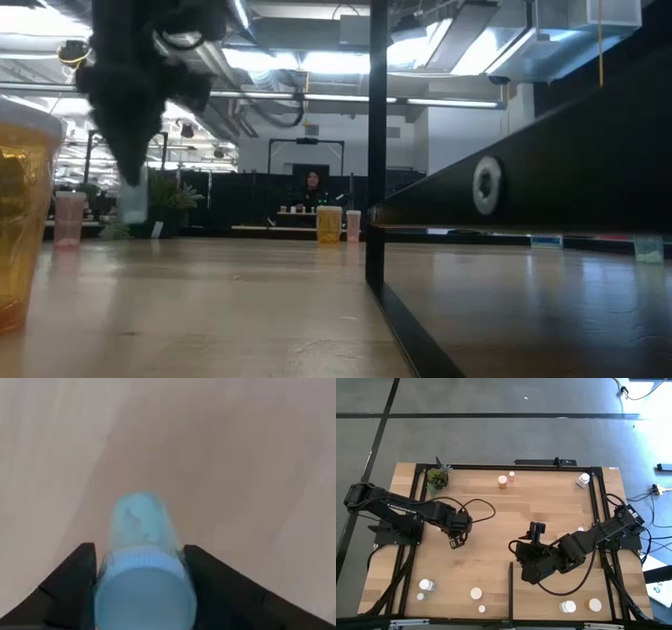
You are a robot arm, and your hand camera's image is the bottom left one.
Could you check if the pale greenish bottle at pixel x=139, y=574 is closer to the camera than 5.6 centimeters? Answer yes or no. No.
